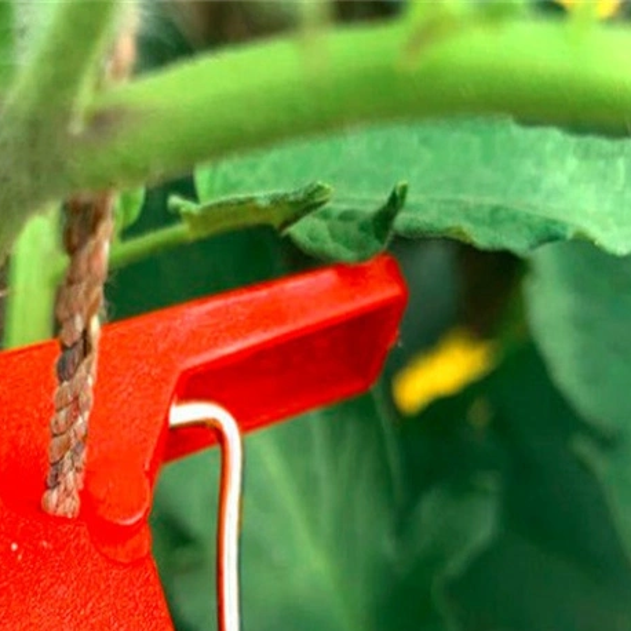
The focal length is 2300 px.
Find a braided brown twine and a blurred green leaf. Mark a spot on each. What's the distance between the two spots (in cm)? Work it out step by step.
Braided brown twine: pixel (80, 321), depth ~ 13.9 cm
Blurred green leaf: pixel (323, 561), depth ~ 22.3 cm
Offset across the image ~ 2.6 cm
Depth offset = 22.3 - 13.9 = 8.4 cm
Total distance = sqrt(offset across the image**2 + depth offset**2) = sqrt(2.6**2 + 8.4**2) = 8.8 cm
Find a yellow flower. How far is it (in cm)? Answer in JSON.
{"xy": [442, 371], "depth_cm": 28.8}
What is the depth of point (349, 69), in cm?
11.1
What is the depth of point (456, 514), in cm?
21.6
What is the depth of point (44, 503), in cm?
14.7
